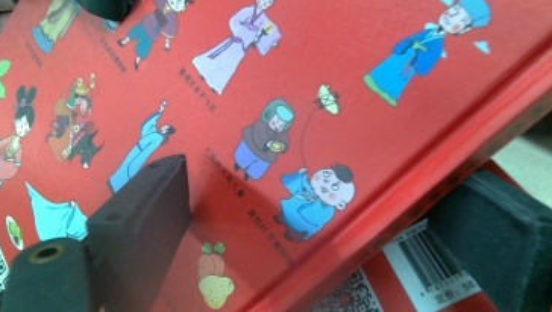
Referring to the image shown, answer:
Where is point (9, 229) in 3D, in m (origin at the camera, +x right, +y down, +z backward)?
(-0.112, 0.031, -0.139)

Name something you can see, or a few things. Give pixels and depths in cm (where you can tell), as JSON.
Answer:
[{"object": "book", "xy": [278, 100], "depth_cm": 9.6}, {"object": "barcode label", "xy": [431, 265]}]

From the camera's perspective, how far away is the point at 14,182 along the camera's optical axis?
143 millimetres

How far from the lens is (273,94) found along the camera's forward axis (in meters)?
0.096

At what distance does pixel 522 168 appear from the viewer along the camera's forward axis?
0.138m

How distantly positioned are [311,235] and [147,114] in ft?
0.229

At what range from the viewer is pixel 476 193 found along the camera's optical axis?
68 millimetres

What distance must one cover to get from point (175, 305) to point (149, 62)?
8.2 centimetres

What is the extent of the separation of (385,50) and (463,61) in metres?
0.018

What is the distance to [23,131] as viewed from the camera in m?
0.142

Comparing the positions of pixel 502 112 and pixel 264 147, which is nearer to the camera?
pixel 502 112

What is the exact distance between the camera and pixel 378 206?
82 millimetres

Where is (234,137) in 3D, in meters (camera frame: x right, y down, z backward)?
(-0.013, -0.006, -0.100)

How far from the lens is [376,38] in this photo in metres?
0.085

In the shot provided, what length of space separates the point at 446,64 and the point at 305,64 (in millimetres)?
36

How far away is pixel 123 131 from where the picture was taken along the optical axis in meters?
0.118

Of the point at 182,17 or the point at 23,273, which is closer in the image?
the point at 23,273

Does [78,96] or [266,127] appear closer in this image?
[266,127]
